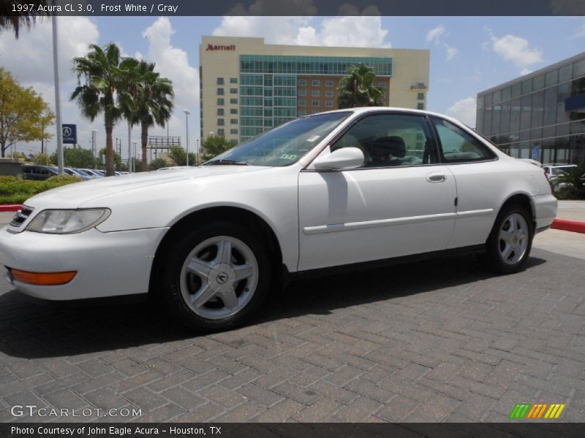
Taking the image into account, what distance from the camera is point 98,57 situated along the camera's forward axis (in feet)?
81.3

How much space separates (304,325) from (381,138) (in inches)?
67.3

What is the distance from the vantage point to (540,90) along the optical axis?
87.7 feet

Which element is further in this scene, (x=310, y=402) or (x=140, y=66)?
(x=140, y=66)

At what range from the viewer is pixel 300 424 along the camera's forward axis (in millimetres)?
1865

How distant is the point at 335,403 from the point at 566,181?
18075 mm

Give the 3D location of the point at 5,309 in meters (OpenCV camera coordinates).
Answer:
(-2.15, 0.68, 3.30)

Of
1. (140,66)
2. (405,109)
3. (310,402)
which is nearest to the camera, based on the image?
(310,402)

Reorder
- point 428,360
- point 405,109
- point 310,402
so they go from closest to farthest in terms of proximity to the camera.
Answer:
point 310,402 → point 428,360 → point 405,109

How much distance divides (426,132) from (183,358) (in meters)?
2.81

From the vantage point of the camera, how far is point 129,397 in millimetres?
2072

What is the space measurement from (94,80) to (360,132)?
25060mm

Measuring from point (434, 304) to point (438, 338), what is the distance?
0.71 metres

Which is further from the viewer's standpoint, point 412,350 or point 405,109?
point 405,109

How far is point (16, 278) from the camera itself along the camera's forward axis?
256 centimetres

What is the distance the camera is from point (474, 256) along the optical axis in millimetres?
5223

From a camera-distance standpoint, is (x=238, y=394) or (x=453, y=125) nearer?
(x=238, y=394)

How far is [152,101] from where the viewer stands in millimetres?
30875

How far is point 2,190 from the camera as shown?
13.2m

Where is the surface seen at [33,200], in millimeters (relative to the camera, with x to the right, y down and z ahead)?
(-1688, -121, 2871)

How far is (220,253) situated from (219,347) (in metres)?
0.58

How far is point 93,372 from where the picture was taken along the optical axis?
7.61 ft

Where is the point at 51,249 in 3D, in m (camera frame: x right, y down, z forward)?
(-1.32, 0.17, 2.42)
